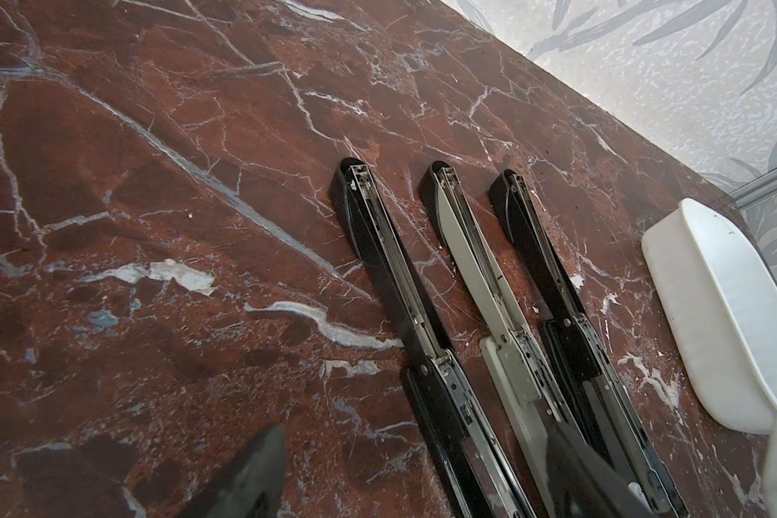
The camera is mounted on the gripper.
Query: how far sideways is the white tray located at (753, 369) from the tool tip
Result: 0.307 metres to the right
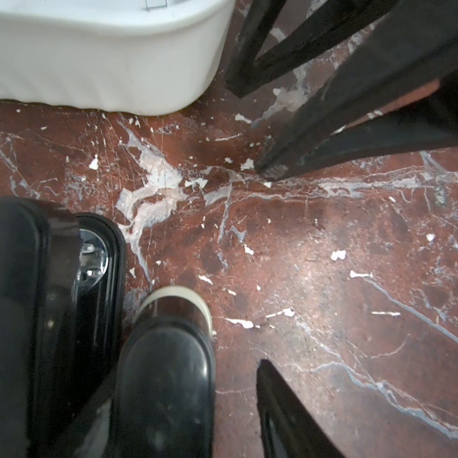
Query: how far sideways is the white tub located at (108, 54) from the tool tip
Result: 0.032 metres to the left
